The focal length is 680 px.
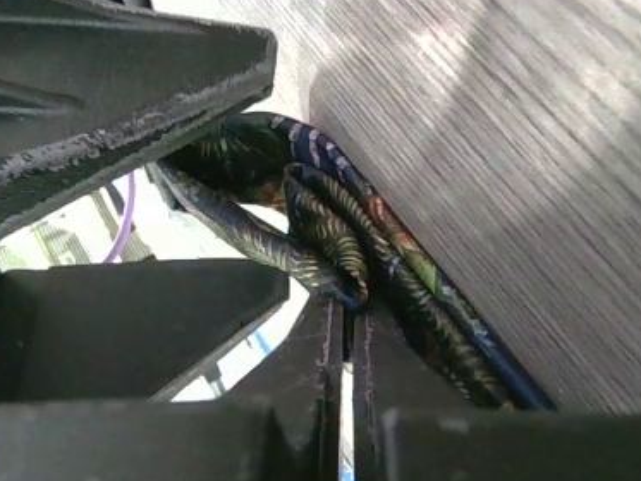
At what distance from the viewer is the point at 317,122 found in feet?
0.48

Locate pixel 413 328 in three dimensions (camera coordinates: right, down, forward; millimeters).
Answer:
(18, 17, 131)

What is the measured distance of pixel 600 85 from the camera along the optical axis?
0.07m

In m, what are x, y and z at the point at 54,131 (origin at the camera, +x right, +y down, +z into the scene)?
(-0.041, -0.017, 0.105)

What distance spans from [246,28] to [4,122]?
0.144ft

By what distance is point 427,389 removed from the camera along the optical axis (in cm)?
8.8

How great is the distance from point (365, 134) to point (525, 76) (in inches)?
2.05

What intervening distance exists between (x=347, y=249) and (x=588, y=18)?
0.265 feet

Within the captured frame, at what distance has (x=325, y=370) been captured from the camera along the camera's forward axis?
0.315 feet

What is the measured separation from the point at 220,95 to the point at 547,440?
0.09 m

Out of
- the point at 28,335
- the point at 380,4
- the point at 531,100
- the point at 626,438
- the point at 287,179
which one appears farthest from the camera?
the point at 28,335

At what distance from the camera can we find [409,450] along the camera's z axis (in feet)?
0.11

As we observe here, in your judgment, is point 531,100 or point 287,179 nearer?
point 531,100

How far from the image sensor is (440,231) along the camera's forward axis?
0.389ft

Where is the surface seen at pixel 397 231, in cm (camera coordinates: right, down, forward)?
(1.5, -0.2, 13.2)

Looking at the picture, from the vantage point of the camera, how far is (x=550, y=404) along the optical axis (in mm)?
111

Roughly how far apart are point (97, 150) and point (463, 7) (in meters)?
0.06

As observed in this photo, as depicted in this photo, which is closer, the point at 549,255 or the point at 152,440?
the point at 152,440

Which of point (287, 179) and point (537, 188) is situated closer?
point (537, 188)

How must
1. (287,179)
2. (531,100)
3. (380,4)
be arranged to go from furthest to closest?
(287,179) → (380,4) → (531,100)

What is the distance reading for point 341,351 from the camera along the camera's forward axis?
11.1 cm

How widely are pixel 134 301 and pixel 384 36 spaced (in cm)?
11.0

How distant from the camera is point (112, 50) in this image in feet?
0.38
